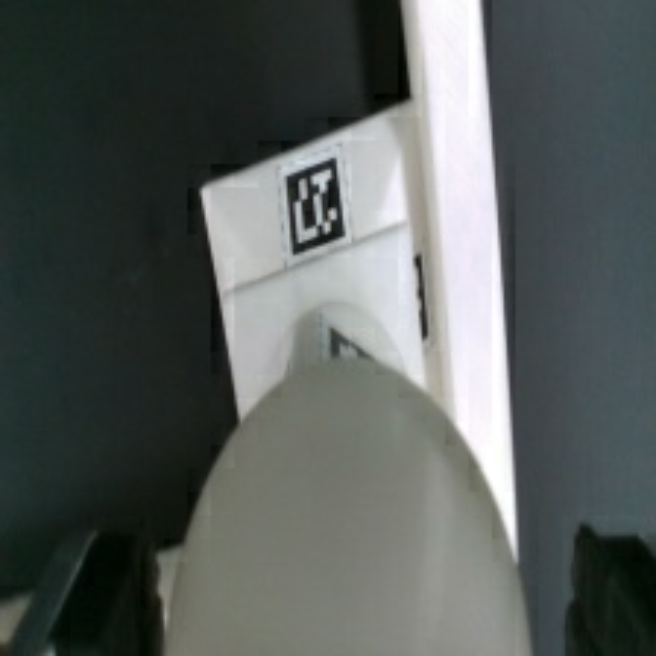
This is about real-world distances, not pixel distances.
the spot at (77, 194) / the spot at (390, 306) distance:
13.4 cm.
depth at the spot at (455, 294):
16.9 cm.
direct distance the spot at (215, 610)–the spot at (455, 294):
12.0 cm.
3D dist the spot at (86, 382) to the spot at (531, 508):
20.2 cm.
camera-to-spot at (86, 382) distance:
20.0 cm.
the spot at (531, 508) depth from viewpoint:
21.6 cm.
camera depth of the spot at (77, 194):
18.8 cm.
the spot at (162, 279) z distance from camera:
19.5 cm.
